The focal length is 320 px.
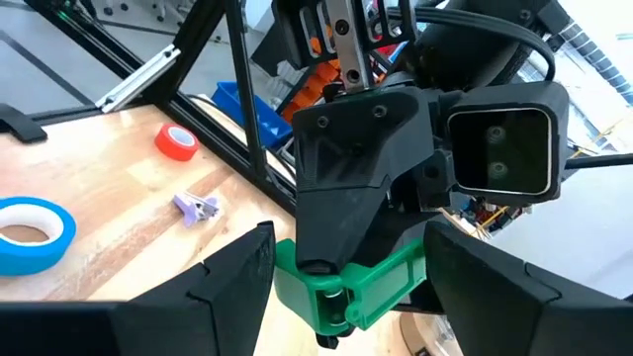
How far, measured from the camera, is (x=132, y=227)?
329 millimetres

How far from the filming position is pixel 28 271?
238mm

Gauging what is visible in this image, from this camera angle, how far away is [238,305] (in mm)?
71

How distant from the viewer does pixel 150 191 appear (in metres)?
0.381

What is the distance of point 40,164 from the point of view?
31.0 cm

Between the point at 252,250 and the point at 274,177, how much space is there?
1.620 ft

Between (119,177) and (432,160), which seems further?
(119,177)

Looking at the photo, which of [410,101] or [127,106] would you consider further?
[127,106]

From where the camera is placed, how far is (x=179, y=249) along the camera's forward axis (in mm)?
350

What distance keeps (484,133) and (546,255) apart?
37.9 centimetres

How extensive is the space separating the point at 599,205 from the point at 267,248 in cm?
47.4

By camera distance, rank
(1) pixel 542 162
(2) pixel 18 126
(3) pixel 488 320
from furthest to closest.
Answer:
(2) pixel 18 126 → (1) pixel 542 162 → (3) pixel 488 320

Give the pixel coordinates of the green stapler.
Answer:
(366,287)

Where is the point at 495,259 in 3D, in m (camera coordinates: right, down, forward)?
(0.042, 0.018, 0.075)

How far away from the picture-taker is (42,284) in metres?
0.242

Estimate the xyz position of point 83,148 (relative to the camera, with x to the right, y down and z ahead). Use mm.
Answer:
(-263, -37, 358)

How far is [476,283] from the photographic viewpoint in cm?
7.7

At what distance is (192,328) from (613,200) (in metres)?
0.506
